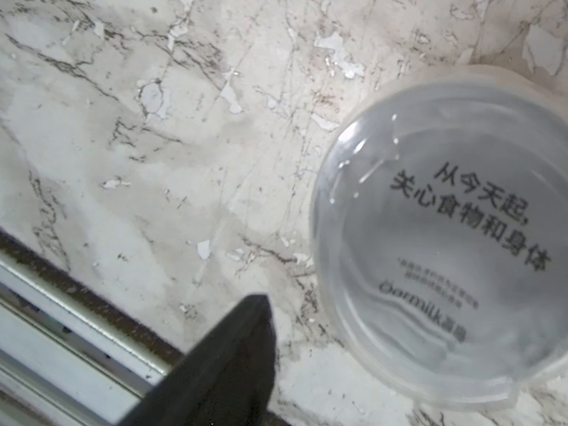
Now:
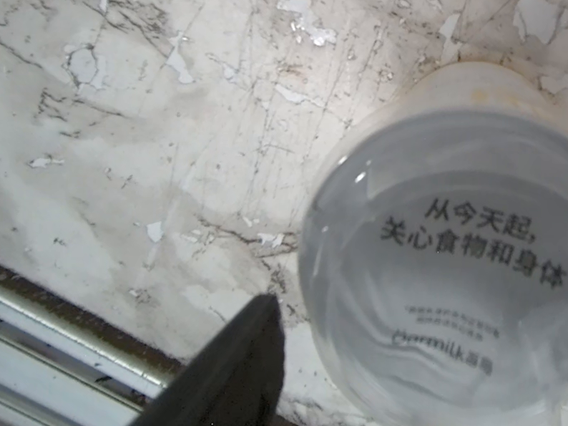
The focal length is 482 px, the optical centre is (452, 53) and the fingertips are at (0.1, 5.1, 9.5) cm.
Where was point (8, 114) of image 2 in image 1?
[88, 141]
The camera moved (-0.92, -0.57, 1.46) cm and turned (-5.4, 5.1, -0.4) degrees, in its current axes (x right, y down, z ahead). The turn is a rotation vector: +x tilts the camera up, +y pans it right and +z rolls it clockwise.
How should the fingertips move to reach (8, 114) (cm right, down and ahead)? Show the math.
In image 1: (88, 141)
Lens distortion: small, but non-square pixels can throw off triangulation
Depth by eye ~ 15.9 cm
Right of the camera = (x - centre x) * depth / focal length = (8 - 452) * 15.9 / 482 = -14.6 cm
Down from the camera = (y - centre y) * depth / focal length = (114 - 53) * 15.9 / 482 = 2.0 cm
From the fingertips = (right, down, depth) - fingertips = (-14.6, 2.0, 15.9) - (0.1, 5.1, 9.5) = (-14.7, -3.1, 6.4) cm
Is that point where the fingertips would close? no
